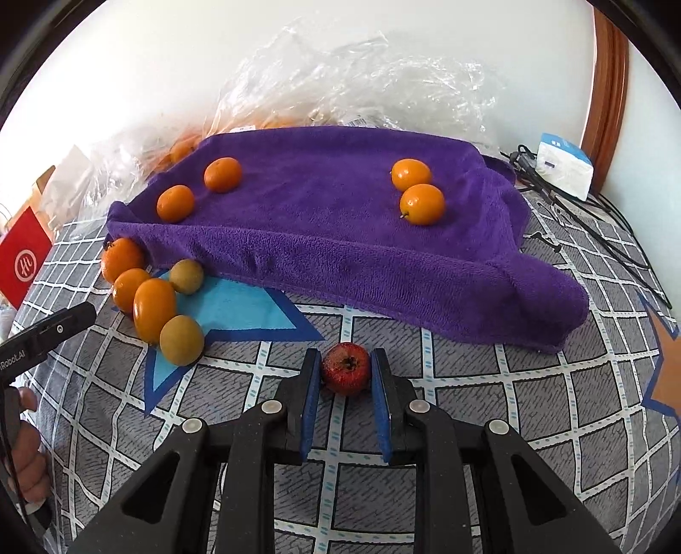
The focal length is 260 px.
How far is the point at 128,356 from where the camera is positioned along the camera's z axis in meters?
0.124

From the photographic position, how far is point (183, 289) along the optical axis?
0.148 metres

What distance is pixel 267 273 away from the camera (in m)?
0.148

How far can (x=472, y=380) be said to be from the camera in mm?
113

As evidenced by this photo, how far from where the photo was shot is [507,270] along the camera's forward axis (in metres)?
0.108

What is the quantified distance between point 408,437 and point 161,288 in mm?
153

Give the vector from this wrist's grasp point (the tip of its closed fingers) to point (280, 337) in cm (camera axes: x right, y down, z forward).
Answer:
(-3.6, -1.1, 0.7)

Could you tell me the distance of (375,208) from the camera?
19.9cm

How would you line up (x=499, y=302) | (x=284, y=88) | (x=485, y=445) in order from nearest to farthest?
(x=485, y=445), (x=499, y=302), (x=284, y=88)

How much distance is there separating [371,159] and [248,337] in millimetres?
222

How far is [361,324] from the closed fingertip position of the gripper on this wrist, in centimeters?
2.2

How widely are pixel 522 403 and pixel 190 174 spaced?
1.198ft

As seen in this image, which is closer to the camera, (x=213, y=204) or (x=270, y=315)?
(x=270, y=315)

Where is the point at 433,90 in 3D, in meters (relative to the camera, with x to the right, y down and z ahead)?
(0.119, -0.268, 0.264)

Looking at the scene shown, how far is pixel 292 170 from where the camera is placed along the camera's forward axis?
0.827ft

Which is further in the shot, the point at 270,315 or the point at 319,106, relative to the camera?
the point at 319,106

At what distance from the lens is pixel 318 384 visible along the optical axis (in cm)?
10.3

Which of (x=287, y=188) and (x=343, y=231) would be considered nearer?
(x=343, y=231)

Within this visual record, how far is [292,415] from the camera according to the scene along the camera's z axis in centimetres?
7.5

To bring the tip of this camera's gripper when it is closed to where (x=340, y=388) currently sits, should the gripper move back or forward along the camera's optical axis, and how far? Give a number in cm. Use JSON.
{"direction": "back", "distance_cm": 2.4}

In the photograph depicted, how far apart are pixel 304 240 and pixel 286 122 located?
28.7 cm

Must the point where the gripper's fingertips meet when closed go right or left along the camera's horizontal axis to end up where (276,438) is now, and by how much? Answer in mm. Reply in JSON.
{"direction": "left", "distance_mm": 22}

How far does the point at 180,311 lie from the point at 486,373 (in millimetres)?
185

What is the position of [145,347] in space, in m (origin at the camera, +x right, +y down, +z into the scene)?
(-0.129, 0.037, 0.130)

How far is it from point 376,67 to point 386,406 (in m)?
0.401

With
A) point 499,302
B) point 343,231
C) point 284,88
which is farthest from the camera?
point 284,88

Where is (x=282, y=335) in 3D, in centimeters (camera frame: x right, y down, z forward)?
(-3.4, 2.4, 13.7)
